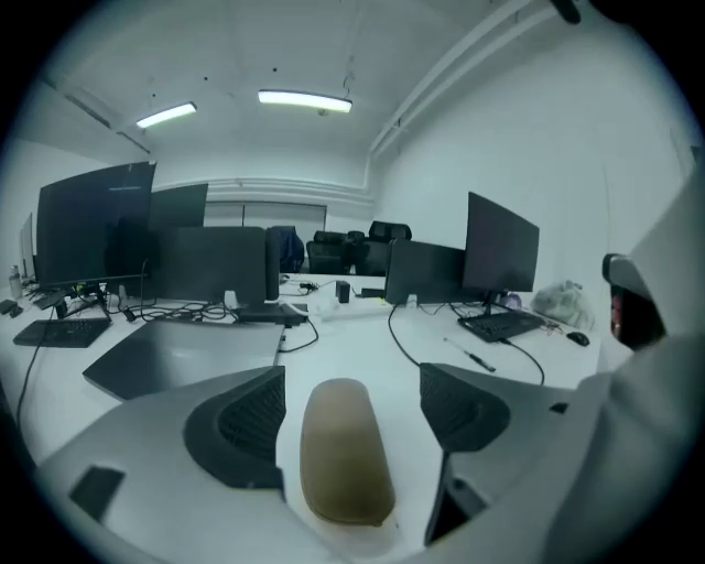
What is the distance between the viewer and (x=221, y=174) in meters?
2.35

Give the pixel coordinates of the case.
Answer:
(344, 446)

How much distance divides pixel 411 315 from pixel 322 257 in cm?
173.2

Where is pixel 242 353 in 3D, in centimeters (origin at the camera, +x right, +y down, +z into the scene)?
(-20.7, 13.3, 26.2)

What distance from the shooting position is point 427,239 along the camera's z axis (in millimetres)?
1777

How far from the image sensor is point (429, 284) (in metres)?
0.62

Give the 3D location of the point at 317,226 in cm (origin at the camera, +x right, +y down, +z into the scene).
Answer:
(-74.3, -114.7, 328.0)

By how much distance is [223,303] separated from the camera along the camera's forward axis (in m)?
0.41

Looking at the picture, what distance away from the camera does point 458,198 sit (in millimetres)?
1337

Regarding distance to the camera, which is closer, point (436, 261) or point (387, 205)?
point (436, 261)

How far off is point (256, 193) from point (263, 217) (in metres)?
0.50

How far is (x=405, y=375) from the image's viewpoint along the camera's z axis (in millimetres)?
278

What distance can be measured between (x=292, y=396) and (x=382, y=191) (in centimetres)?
327.6

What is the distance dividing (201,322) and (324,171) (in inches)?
131.53

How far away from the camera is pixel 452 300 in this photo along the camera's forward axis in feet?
2.22

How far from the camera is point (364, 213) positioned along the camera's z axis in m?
3.32

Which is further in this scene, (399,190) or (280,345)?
(399,190)

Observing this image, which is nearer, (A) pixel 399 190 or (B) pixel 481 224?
(B) pixel 481 224
